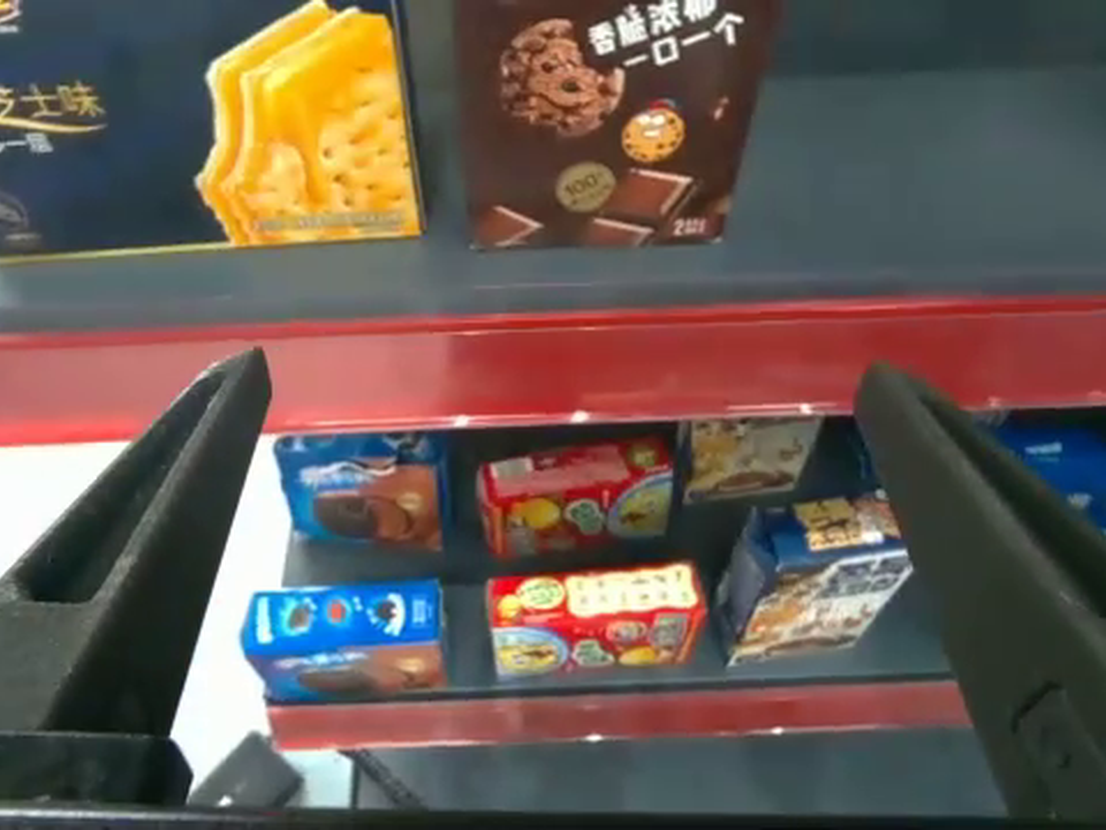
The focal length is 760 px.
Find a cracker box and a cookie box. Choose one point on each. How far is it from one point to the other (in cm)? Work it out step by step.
Cracker box: pixel (591, 619), depth ≈ 51.2 cm
Cookie box: pixel (342, 642), depth ≈ 49.9 cm
Offset across the image ≈ 16.7 cm
Depth offset = 51.2 − 49.9 = 1.3 cm
Distance = √(offset across the image² + depth offset²) = √(16.7² + 1.3²) = 16.8 cm
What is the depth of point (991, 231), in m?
0.262
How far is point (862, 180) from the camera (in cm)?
28.4
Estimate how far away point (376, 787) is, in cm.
87.3
